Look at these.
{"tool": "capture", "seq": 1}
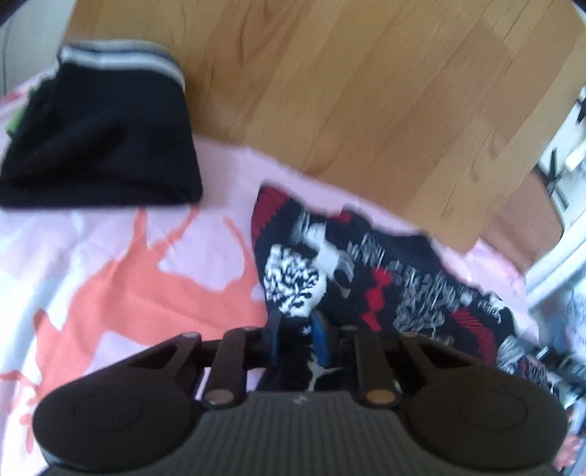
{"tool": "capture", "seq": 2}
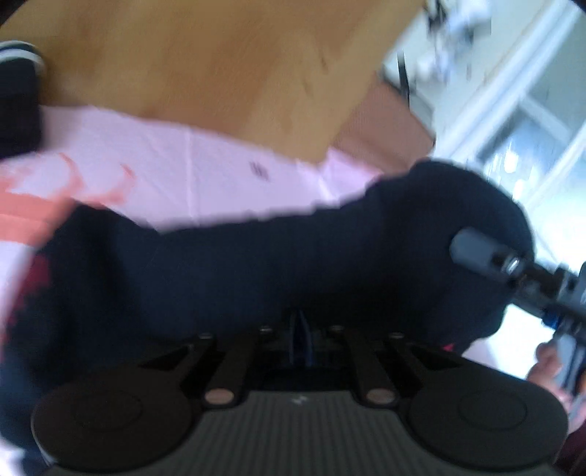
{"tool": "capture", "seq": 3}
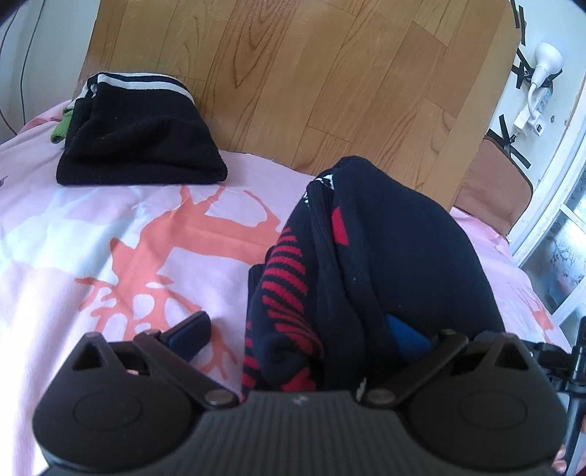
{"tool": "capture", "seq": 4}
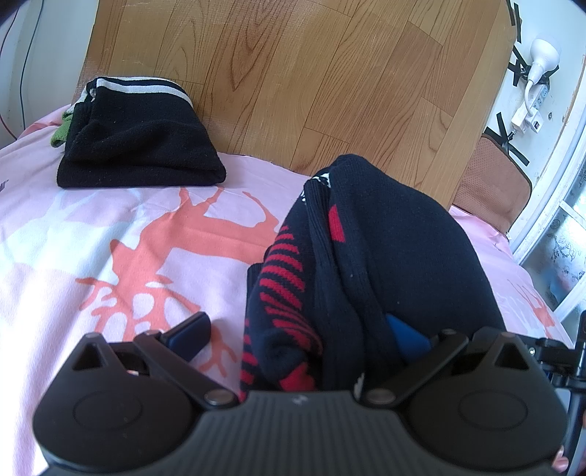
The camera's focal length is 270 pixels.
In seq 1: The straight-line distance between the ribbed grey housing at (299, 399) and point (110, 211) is 18 centimeters.
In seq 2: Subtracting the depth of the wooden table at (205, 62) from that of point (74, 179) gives -12 centimeters.
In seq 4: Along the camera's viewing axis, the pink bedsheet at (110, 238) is 17 centimeters out.
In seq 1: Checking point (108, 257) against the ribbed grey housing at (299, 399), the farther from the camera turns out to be point (108, 257).
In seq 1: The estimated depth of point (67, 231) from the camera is 13 centimeters.
